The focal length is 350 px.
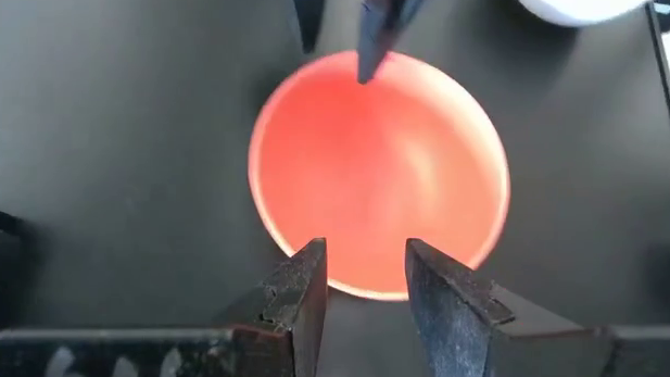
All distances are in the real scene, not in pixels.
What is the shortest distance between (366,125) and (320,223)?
8.2cm

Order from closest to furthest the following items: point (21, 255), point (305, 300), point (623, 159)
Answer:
point (305, 300)
point (21, 255)
point (623, 159)

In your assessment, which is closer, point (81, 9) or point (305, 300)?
point (305, 300)

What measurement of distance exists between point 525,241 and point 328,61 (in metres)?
0.206

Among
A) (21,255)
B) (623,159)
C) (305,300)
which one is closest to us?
(305,300)

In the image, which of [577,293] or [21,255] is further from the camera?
[577,293]

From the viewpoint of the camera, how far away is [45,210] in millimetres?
238

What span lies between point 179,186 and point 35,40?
0.541 ft

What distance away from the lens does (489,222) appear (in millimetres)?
203

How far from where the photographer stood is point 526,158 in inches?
11.79

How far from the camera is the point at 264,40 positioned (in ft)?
0.975

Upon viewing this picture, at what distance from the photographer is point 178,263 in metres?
0.240

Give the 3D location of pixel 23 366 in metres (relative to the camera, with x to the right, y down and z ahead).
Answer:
(-0.032, 0.018, 0.036)

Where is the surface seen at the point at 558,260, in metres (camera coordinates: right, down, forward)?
(0.178, 0.057, 0.277)

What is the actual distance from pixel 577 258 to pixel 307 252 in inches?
10.96

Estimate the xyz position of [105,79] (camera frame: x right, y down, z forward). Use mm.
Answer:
(-177, -84, 269)

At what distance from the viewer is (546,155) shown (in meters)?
0.303

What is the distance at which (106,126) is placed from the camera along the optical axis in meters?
0.259

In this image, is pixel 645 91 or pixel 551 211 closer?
pixel 551 211

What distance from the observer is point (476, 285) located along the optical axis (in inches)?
2.87

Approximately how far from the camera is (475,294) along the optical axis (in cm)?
6.8

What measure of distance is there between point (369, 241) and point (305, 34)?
5.71 inches

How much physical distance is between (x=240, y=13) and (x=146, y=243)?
0.670 ft
